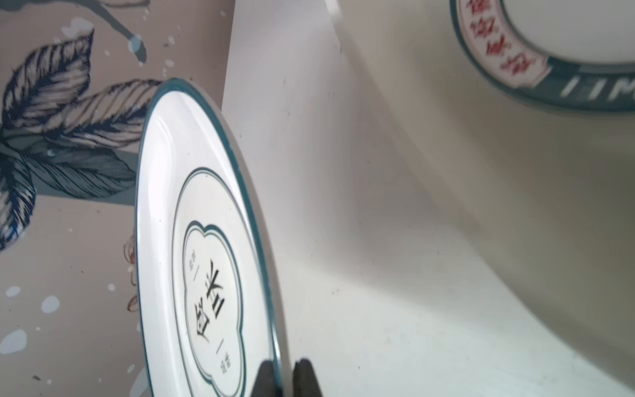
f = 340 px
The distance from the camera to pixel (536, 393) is 19.7 cm.
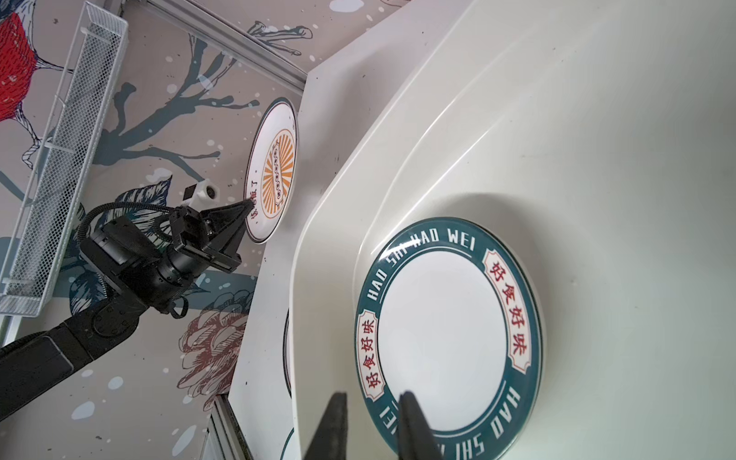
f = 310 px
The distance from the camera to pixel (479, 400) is 21.2 cm.
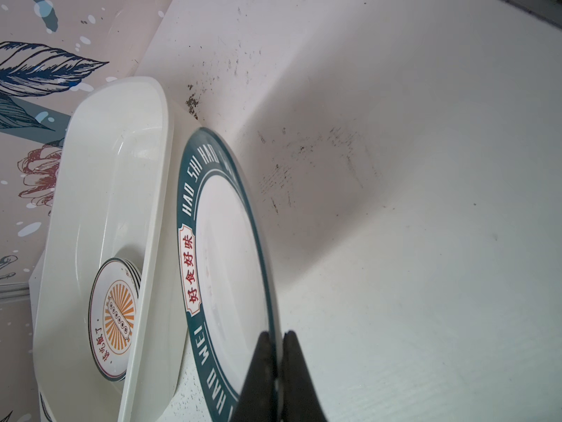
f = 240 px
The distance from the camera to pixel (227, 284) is 17.3 cm.
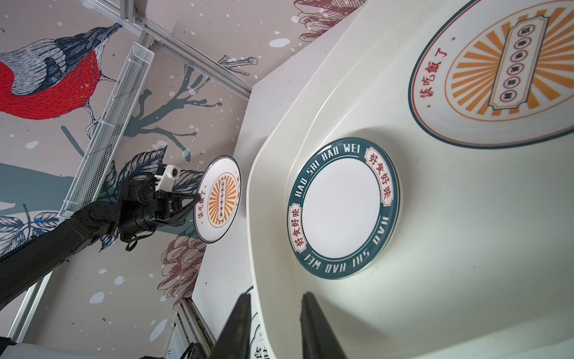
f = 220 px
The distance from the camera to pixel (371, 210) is 27.4 cm.
